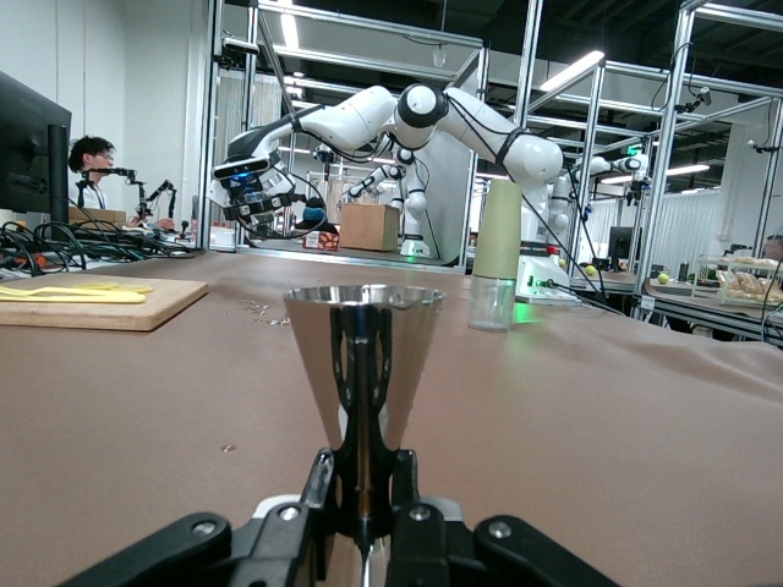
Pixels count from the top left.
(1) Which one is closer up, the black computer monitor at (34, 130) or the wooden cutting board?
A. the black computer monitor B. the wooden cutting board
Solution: B
